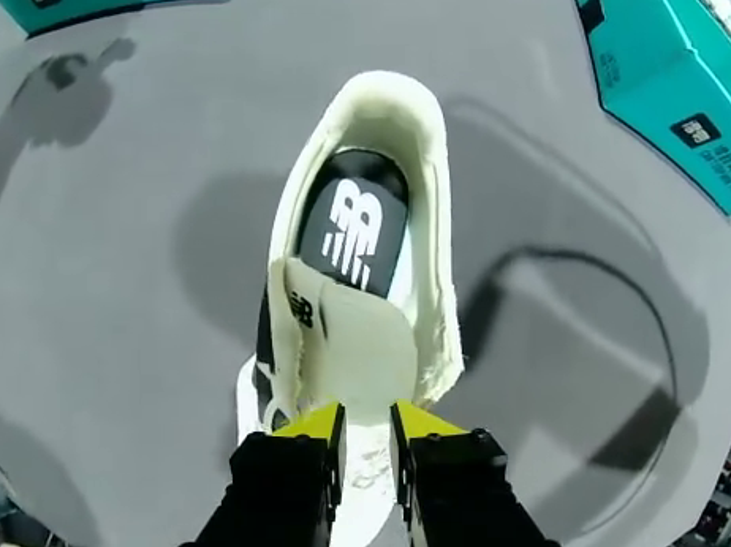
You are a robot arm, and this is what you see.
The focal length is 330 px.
Q1. Straight-line distance, the tongue at pixel (359,347) to the spot at (592,283) in mm? Tell me briefly.
A1. That's roughly 238mm.

Q2. Order the spot at (336,48) and the tongue at pixel (359,347) by distance to the camera: which is closest? Tell me briefly.
A2. That's the tongue at pixel (359,347).

Q3. What's the range from the camera to the spot at (117,256) in mm? Tell me briefly.
A3. Estimated at 205mm.

Q4. What's the range from the camera to the spot at (592,283) in mm? Tell me briefly.
A4. Roughly 246mm from the viewpoint.

Q5. Which one is closer up, the spot at (261,155) or the spot at (421,230)? Tell me briefly.
A5. Going with the spot at (421,230).

Q6. Along the viewing direction, how far away is the spot at (130,242) in mm? Tell me briefly.
A6. Somewhere near 207mm.

Q7. How far is the spot at (130,242) from the spot at (545,46) in mm? Tell me briefly.
A7. Roughly 431mm in a straight line.

